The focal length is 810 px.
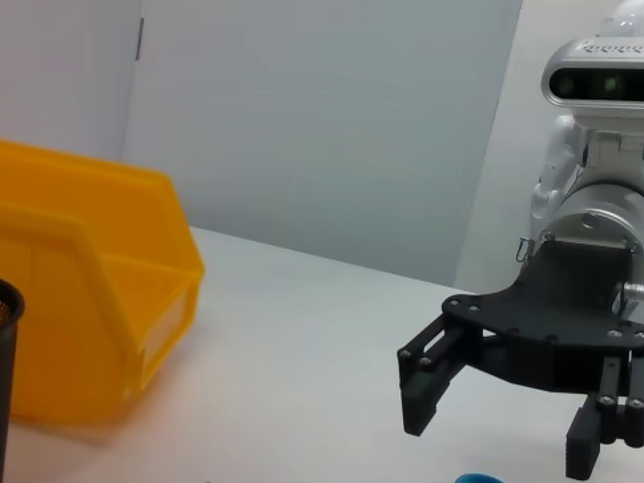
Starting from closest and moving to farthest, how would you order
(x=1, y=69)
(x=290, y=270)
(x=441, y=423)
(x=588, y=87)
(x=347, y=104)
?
(x=588, y=87) < (x=441, y=423) < (x=1, y=69) < (x=290, y=270) < (x=347, y=104)

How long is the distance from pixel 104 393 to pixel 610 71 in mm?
299

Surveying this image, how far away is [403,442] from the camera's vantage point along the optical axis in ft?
1.610

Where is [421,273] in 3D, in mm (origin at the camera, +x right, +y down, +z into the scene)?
(116, 37, 945)

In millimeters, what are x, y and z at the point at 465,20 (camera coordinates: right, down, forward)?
(153, -238, 870)

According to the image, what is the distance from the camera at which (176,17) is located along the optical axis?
0.868m

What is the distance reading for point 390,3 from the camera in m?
0.863

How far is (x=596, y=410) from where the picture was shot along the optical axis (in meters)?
0.329

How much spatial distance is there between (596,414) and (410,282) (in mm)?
475

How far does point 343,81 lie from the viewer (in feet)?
2.898

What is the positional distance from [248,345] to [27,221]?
0.741 ft

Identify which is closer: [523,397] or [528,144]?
[523,397]

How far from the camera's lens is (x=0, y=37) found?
627 mm

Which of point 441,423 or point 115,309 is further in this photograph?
point 441,423

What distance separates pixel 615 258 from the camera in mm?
388

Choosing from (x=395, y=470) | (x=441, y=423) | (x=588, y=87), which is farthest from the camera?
(x=441, y=423)

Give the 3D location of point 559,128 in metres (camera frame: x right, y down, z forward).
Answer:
(0.640, -0.306, 2.191)

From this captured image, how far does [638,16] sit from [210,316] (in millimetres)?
1435

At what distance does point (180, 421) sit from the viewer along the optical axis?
0.467 metres

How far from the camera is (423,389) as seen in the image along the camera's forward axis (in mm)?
346

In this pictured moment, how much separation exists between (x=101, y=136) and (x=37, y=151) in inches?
12.65

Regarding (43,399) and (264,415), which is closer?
(43,399)

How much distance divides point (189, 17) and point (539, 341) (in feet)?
2.079
